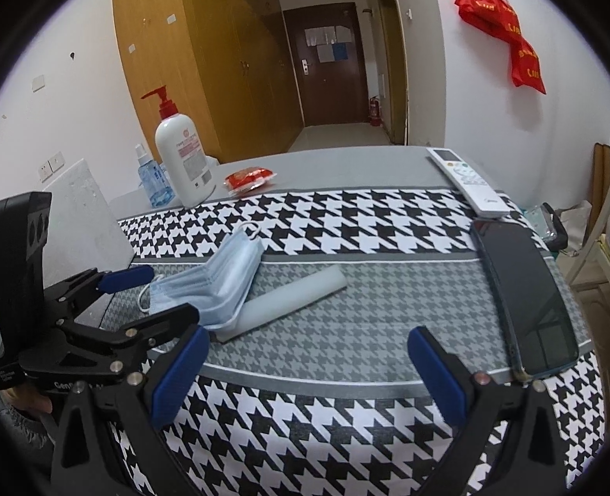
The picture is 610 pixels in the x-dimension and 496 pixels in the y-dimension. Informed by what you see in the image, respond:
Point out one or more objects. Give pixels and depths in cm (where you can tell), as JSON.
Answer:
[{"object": "pale grey roll", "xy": [295, 297], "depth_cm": 17.4}, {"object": "remote", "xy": [467, 180], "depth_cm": 24.3}, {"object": "phone", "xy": [525, 300]}]

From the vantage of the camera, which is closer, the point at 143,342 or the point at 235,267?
the point at 143,342

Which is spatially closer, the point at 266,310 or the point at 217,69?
the point at 266,310

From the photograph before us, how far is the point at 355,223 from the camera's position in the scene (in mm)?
243

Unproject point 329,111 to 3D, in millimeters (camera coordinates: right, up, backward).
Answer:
(367, 2117, -3247)

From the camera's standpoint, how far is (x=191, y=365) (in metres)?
0.09

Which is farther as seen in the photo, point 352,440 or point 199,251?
point 199,251

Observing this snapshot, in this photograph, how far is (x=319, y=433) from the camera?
0.350ft

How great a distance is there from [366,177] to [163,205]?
357 millimetres

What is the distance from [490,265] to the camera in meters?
0.16

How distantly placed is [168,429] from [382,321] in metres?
0.18

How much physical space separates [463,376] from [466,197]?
244 millimetres

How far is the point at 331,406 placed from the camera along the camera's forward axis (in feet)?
0.39

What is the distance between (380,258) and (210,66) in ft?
5.16

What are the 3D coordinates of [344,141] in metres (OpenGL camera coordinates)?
(0.475, 1.296, -2.675)

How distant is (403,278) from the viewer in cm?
18.1

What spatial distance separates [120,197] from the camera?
534 millimetres

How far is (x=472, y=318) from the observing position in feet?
0.46
